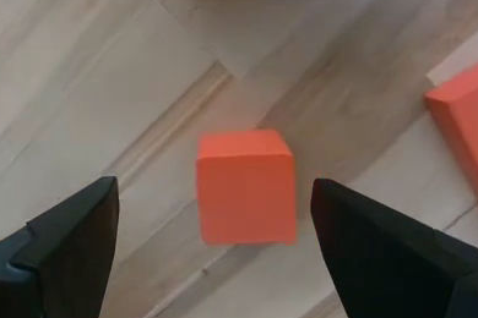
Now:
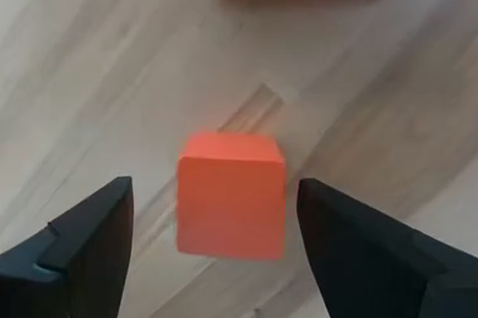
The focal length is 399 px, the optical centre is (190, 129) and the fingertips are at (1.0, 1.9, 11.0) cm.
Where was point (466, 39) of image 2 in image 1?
[396, 30]
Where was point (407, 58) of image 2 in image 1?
[345, 43]
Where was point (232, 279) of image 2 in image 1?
[184, 239]
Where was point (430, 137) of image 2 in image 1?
[363, 116]
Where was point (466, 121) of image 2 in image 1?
[394, 103]
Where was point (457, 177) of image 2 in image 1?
[386, 153]
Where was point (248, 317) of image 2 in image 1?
[196, 277]
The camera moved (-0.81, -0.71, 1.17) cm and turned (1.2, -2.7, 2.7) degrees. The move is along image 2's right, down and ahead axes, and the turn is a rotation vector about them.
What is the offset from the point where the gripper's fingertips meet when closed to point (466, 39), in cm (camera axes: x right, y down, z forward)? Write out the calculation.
In image 1: (396, 30)
Lens distortion: small
Corrected for the turn = (396, 30) rotated by (-1.2, 2.7, -2.7) degrees = (414, 26)
Parallax in x = 414 - 466 = -52 px
Pixels from centre = 414 - 190 = 224 px
Depth = (focal length · move right - pixels from centre · move ahead) / parallax = (399 · (-0.81) - 224 · 1.17) / (-52) = (-323.19 - 262.08) / (-52) = -585.27 / (-52) = 11.3 cm
Right of the camera ≈ 8.0 cm
Down from the camera ≈ -2.6 cm
From the fingertips = (right, down, depth) - fingertips = (8.0, -2.6, 11.3) - (1.0, 1.9, 11.0) = (7.0, -4.5, 0.3) cm
Would the fingertips close on that exact spot? no
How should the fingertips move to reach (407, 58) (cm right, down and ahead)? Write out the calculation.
In image 1: (345, 43)
Lens distortion: small
Corrected for the turn = (345, 43) rotated by (-1.2, 2.7, -2.7) degrees = (362, 42)
Parallax in x = 362 - 407 = -45 px
Pixels from centre = 362 - 190 = 172 px
Depth = (focal length · move right - pixels from centre · move ahead) / parallax = (399 · (-0.81) - 172 · 1.17) / (-45) = (-323.19 - 201.24) / (-45) = -524.43 / (-45) = 11.7 cm
Right of the camera = (x - centre x) · depth / focal length = (407 - 190) · 11.7 / 399 = 6.4 cm
Down from the camera = (y - centre y) · depth / focal length = (58 - 129) · 11.7 / 399 = -2.1 cm
From the fingertips = (right, down, depth) - fingertips = (6.4, -2.1, 11.7) - (1.0, 1.9, 11.0) = (5.4, -4.0, 0.7) cm
Would the fingertips close on that exact spot? no
